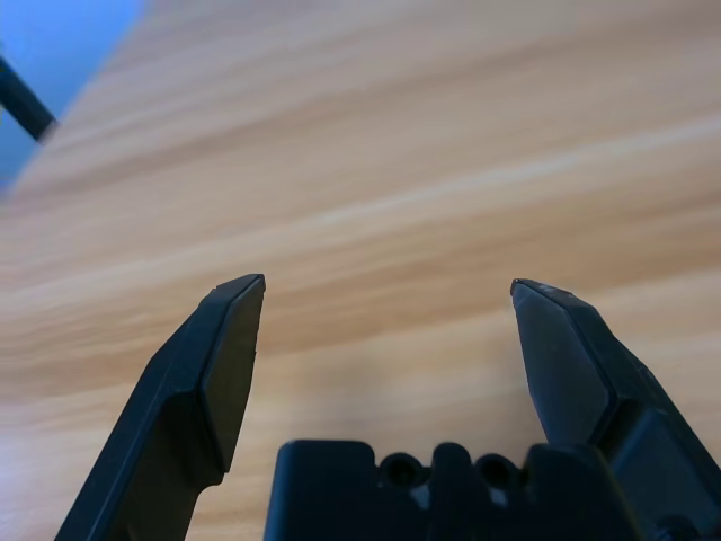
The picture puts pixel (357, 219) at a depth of 0.257 meters.
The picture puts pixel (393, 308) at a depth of 0.208 meters.
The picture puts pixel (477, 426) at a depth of 0.164 meters.
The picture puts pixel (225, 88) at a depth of 0.419 meters.
